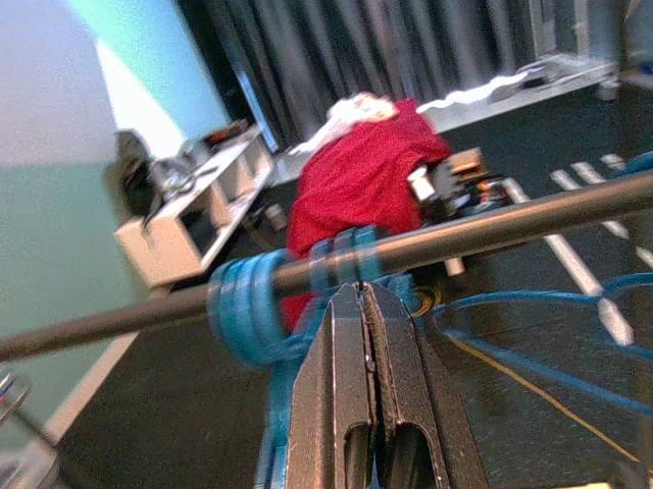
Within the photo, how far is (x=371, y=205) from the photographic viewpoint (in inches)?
48.25

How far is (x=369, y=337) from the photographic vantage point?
0.088 m

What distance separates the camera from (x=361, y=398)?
71 mm

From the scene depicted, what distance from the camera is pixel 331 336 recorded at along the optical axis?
0.264ft

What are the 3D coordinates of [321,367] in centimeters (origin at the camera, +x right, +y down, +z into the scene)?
(-0.1, 2.3, 7.3)

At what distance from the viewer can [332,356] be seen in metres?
0.077

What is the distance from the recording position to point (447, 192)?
1171 millimetres

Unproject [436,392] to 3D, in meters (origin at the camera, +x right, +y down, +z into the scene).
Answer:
(0.019, 0.026, 0.070)

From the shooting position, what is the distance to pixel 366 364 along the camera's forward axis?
0.276 ft

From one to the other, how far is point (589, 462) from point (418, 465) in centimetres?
101.3

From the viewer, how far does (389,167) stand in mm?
1273

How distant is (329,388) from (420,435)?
1.8 cm

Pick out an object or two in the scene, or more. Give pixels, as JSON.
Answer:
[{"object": "blue hanger hooks", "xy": [250, 301]}, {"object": "rail", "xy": [491, 230]}]
